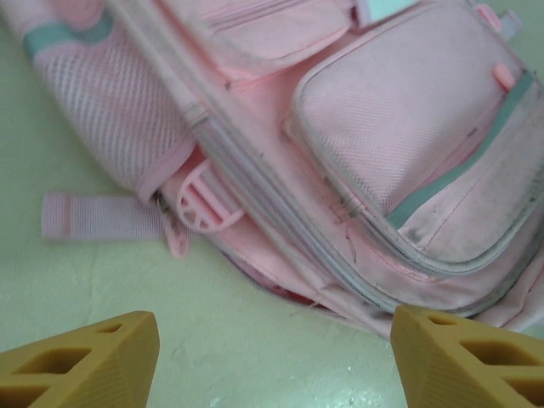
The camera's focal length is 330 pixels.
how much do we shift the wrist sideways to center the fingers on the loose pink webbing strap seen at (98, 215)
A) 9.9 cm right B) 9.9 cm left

B

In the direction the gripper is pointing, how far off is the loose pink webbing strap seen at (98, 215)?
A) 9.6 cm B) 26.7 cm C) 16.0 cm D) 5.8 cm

A

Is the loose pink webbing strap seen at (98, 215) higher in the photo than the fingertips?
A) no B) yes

B

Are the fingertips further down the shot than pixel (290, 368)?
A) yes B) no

B

